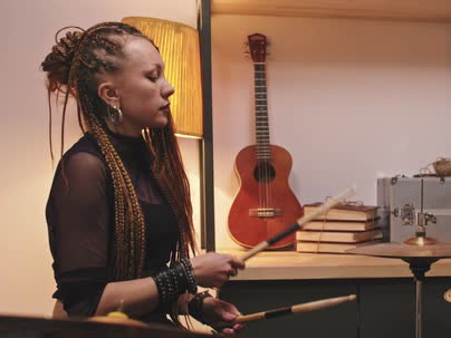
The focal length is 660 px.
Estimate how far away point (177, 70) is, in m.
2.004
